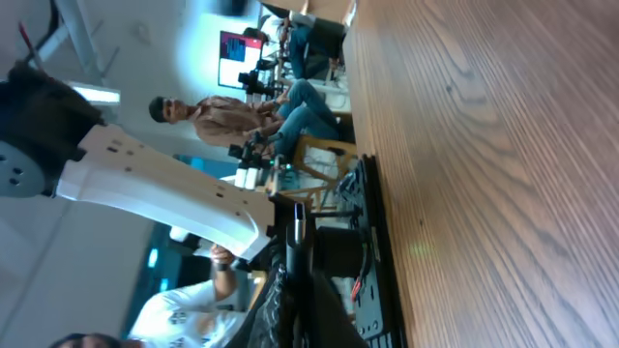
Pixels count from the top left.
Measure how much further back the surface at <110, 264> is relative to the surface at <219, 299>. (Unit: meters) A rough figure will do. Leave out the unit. 2.3
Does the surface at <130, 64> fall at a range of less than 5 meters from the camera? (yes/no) yes
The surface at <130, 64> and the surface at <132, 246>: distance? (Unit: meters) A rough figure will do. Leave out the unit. 2.2
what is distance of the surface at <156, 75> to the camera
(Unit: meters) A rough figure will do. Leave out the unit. 3.7
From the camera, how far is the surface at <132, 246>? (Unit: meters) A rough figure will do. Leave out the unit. 3.9
